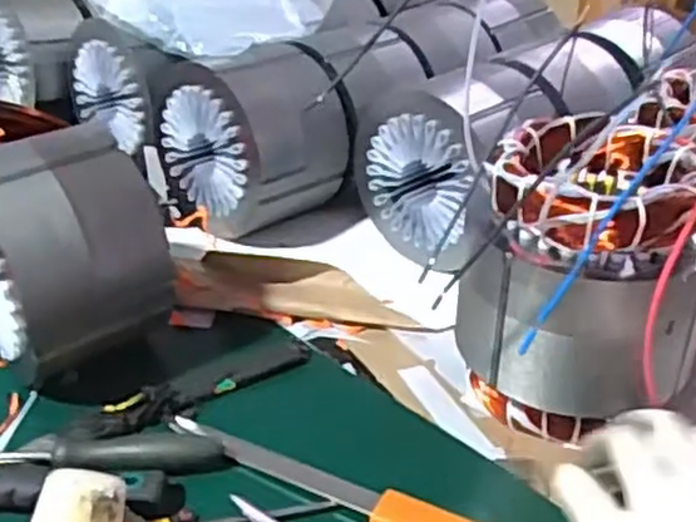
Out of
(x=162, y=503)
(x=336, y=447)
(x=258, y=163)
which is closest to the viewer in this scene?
(x=162, y=503)

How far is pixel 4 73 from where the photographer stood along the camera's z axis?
857 mm

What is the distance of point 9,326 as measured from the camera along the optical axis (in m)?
0.53

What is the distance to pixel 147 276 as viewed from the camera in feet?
1.84

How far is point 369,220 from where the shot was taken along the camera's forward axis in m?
0.77

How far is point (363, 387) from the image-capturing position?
23.45 inches

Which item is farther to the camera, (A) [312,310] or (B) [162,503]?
(A) [312,310]

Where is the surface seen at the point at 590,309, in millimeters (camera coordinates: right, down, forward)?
(143, 28, 498)

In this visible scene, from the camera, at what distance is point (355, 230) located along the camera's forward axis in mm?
767

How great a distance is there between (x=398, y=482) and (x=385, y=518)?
0.05 metres

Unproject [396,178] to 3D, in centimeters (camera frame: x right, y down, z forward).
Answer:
(4.2, -7.1, 72.5)

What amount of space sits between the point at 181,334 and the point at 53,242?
154 mm

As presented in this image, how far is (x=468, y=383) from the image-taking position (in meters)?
0.59

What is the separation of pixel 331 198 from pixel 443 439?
0.30m

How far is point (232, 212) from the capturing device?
730 millimetres

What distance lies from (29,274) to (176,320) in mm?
151

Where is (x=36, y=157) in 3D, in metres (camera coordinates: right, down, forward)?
(-0.199, -0.066, 0.537)

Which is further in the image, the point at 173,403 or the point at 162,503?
the point at 173,403

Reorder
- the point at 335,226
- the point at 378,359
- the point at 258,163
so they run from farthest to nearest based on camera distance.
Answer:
the point at 335,226 > the point at 258,163 > the point at 378,359

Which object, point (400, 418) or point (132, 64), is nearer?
point (400, 418)

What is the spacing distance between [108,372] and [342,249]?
0.779ft

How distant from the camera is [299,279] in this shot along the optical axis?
0.68 metres

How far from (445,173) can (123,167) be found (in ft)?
0.86
